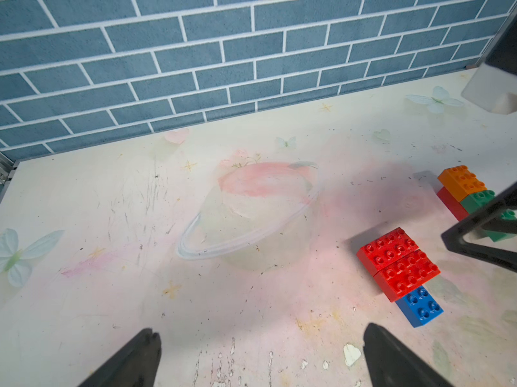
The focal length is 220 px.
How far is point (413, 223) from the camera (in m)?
0.32
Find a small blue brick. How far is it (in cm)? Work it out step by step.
Pixel: (420, 308)
Opposite edges: (405, 316), (432, 297)
Span in the image = √((432 − 405)² + (316 − 297)²) = 33 px
Actual span ≈ 3.5 cm
Depth = focal length × actual span ÷ span in the image = 220 × 3.5 ÷ 33 = 23.3 cm
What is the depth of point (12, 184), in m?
0.40
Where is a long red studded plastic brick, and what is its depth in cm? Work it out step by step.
Pixel: (394, 245)
Opposite edges: (363, 264), (408, 236)
Span in the image = √((408 − 363)² + (264 − 236)²) = 53 px
Actual span ≈ 6.4 cm
Depth = focal length × actual span ÷ span in the image = 220 × 6.4 ÷ 53 = 26.6 cm
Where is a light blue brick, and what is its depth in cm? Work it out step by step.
Pixel: (230, 22)
Opposite edges: (185, 28), (250, 19)
Span in the image = √((250 − 185)² + (28 − 19)²) = 66 px
Actual span ≈ 11.3 cm
Depth = focal length × actual span ÷ span in the image = 220 × 11.3 ÷ 66 = 37.7 cm
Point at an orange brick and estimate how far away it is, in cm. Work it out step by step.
Pixel: (458, 180)
Opposite edges: (451, 193), (471, 173)
Span in the image = √((471 − 451)² + (193 − 173)²) = 28 px
Actual span ≈ 3.9 cm
Depth = focal length × actual span ÷ span in the image = 220 × 3.9 ÷ 28 = 30.6 cm
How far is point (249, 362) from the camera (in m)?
0.24
